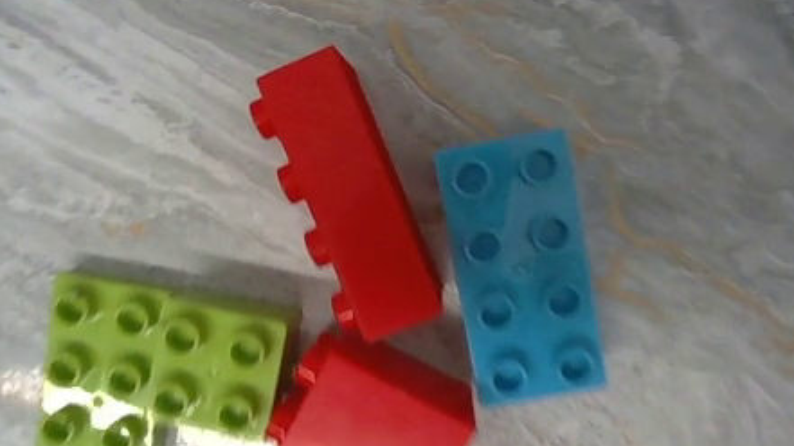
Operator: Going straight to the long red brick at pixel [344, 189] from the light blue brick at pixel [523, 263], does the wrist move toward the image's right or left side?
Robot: left
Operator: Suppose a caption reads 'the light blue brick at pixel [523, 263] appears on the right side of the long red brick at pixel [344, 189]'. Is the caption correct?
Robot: yes
